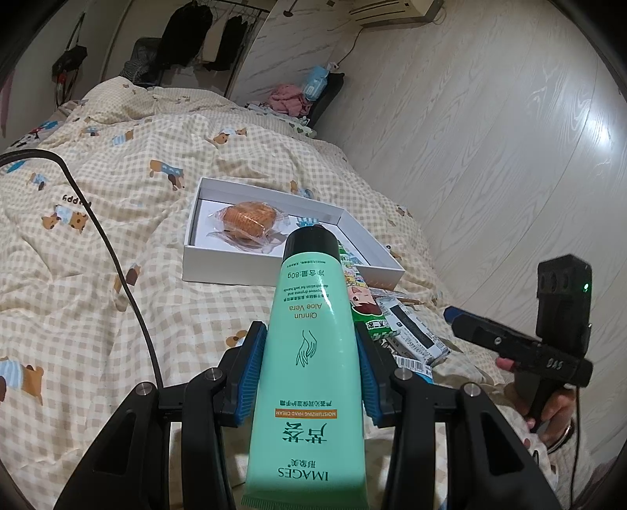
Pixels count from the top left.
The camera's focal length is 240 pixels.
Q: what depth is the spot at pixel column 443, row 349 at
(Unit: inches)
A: 7.8 in.
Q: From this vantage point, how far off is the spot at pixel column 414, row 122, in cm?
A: 80.5 cm.
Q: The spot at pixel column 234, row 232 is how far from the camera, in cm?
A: 26.9 cm.
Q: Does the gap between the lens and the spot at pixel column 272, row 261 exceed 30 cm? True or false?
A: False.
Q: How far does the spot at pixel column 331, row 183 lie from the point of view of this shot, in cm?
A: 48.4 cm.
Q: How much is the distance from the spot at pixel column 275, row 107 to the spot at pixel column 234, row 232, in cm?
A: 144.3 cm.
